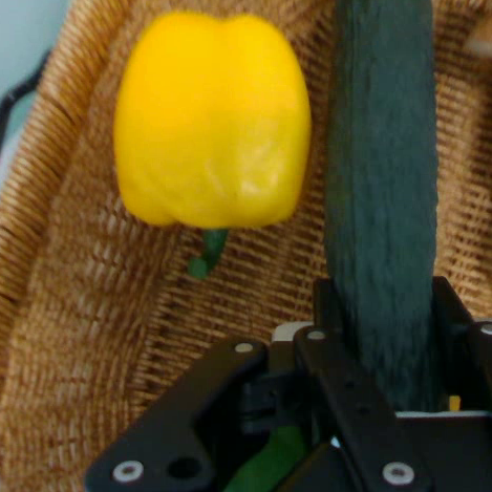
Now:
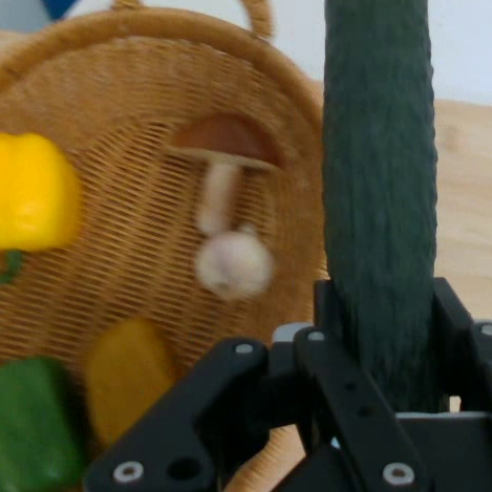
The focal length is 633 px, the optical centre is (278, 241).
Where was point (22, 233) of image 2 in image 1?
[245, 200]
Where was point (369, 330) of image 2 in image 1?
moved
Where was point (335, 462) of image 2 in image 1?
on the gripper
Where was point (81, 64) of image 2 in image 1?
out of view
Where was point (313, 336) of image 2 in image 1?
on the gripper
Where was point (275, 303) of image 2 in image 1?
out of view
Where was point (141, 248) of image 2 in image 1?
hidden
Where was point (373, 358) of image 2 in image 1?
moved
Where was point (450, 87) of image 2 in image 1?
out of view
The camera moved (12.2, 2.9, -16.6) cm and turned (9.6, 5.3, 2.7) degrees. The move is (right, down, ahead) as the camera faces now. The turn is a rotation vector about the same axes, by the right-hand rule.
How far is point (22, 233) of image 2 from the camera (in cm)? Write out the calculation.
Same point in image 1: (245, 200)
Lens distortion: small
With the camera's turn undone = (245, 200) rotated by (-9.6, -5.3, -2.7) degrees = (186, 310)
Disparity in x = 186 − 22 = 164 px
Pixels from centre = 186 − 278 = -92 px
Depth = (focal length × move right − pixels from centre × move ahead) ÷ disparity = (633 × 12.2 − (-92) × (-16.6)) ÷ 164 = (7722.6 − 1527.2) ÷ 164 = 6195.4 ÷ 164 = 37.8 cm
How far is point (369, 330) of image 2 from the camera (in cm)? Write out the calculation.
Same point in image 1: it moved, so can't triangulate
Estimated depth ≈ 16.6 cm
